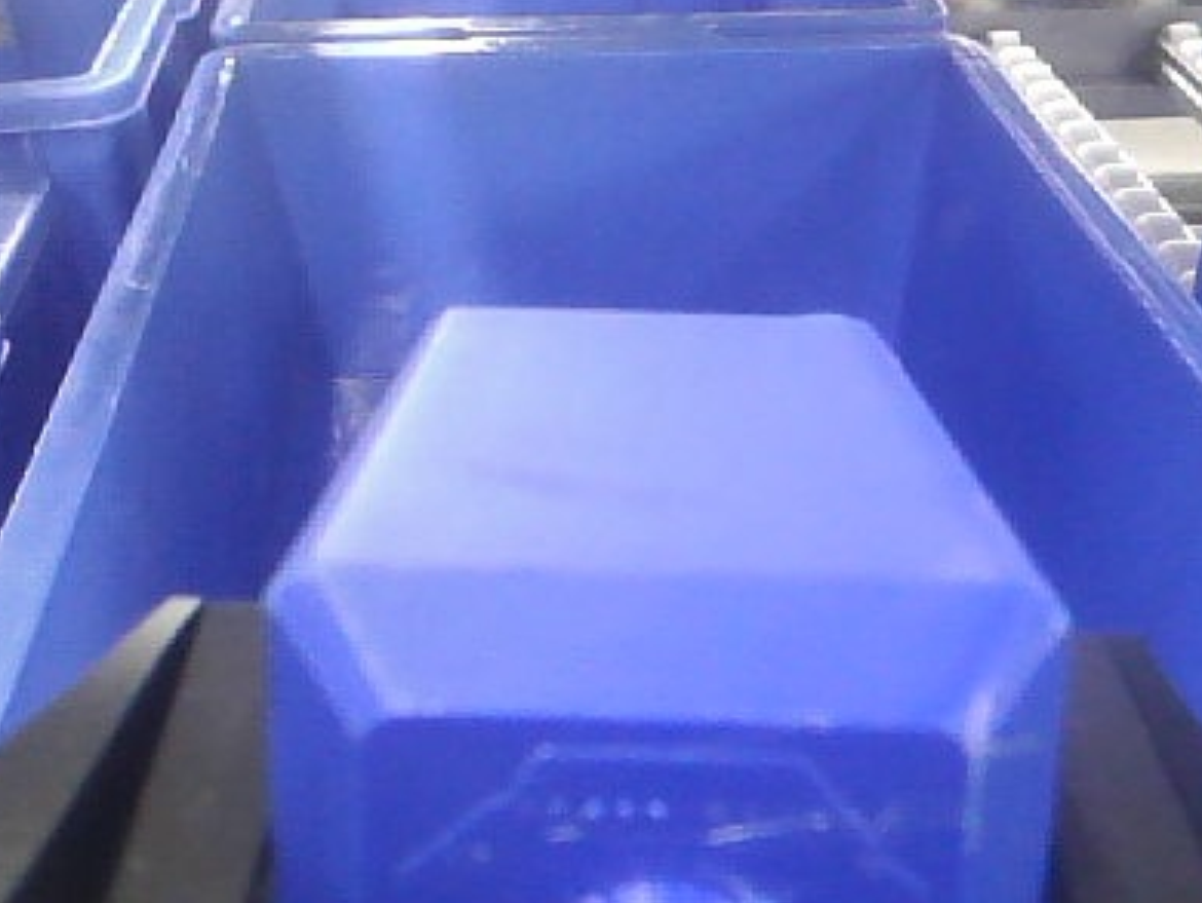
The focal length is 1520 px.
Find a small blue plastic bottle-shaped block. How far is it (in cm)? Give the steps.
Position in the image: (667, 639)
Opposite edges: (275, 756), (1055, 756)
Size in the image = 1055 - 275 = 780 px
Real size ~ 4.1 cm
Distance = focal length * real size / size in the image = 1520 * 4.1 / 780 = 8.0 cm
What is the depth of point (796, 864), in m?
0.07
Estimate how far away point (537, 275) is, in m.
0.74
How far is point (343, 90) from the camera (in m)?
0.68
